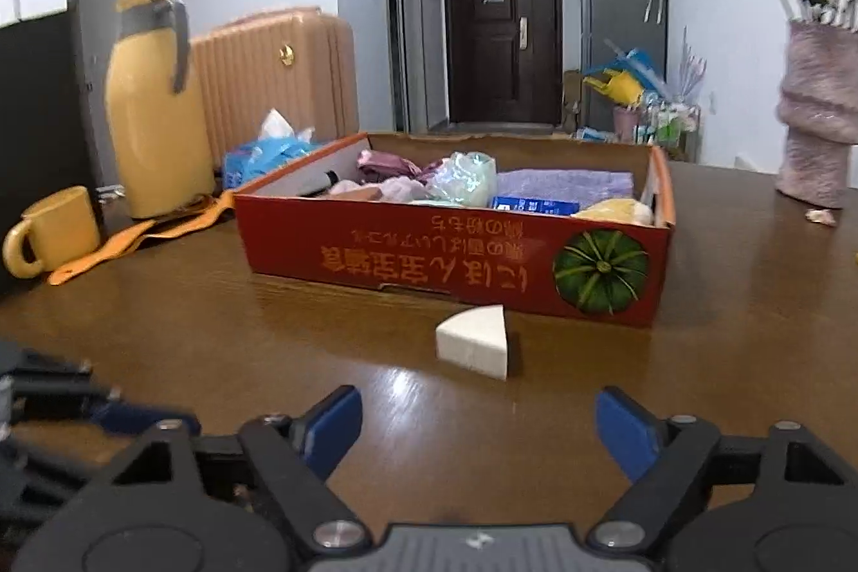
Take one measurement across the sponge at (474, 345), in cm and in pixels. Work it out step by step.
Physical size ≈ 3.8 cm
Endpoints: (469, 309), (479, 373)
Apparent size = √((479 - 469)² + (373 - 309)²) = 65 px
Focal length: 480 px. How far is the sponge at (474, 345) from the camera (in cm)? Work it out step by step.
Depth = focal length × physical size / apparent size = 480 × 3.8 / 65 = 28.1 cm
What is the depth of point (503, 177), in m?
0.436
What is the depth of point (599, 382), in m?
0.250
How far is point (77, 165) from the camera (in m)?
0.466
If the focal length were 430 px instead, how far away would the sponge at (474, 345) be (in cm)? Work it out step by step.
Depth = focal length × physical size / apparent size = 430 × 3.8 / 65 = 25.1 cm
